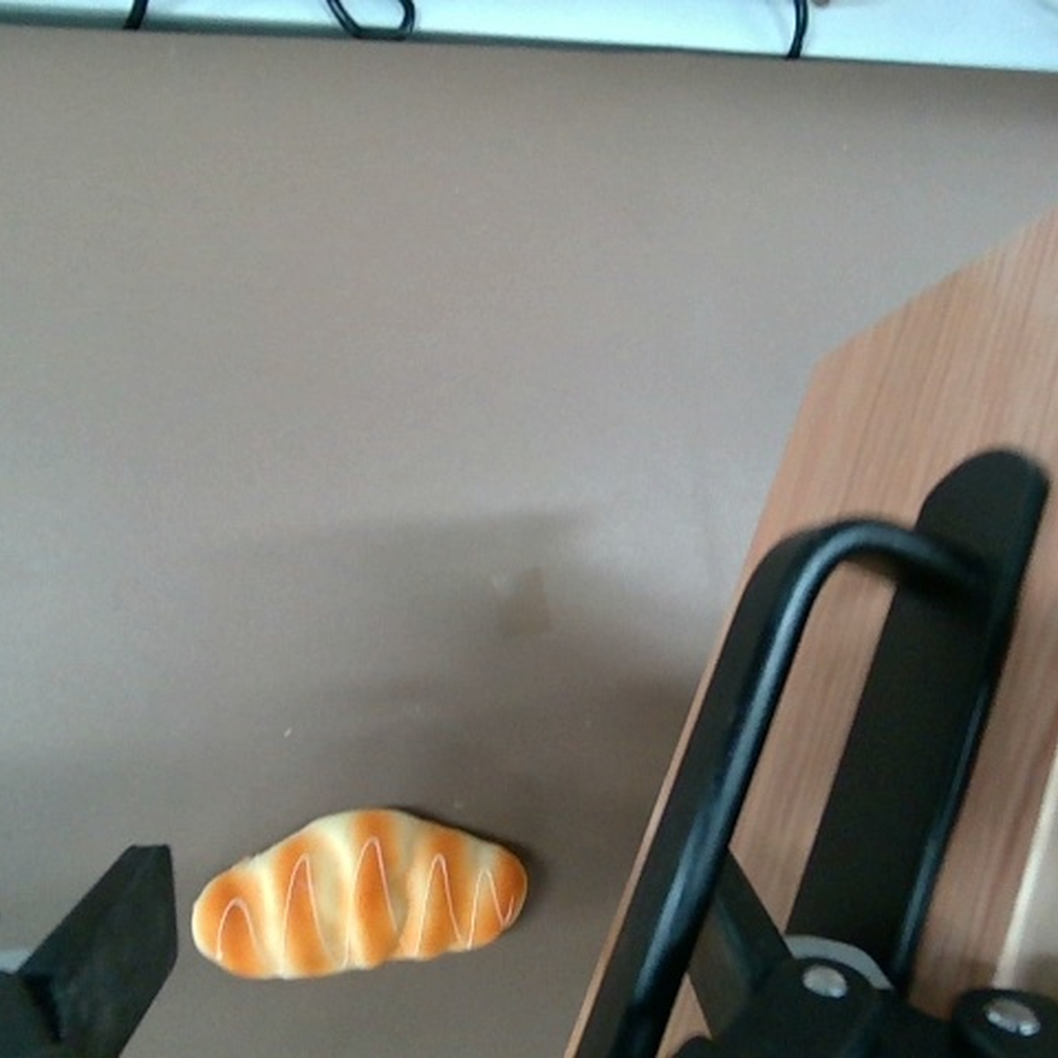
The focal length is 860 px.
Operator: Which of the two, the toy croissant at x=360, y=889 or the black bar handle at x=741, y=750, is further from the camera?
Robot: The toy croissant
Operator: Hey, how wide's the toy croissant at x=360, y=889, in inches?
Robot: 2.4 inches
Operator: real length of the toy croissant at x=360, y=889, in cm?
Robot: 13.4 centimetres
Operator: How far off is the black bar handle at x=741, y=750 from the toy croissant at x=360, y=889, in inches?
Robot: 10.1 inches
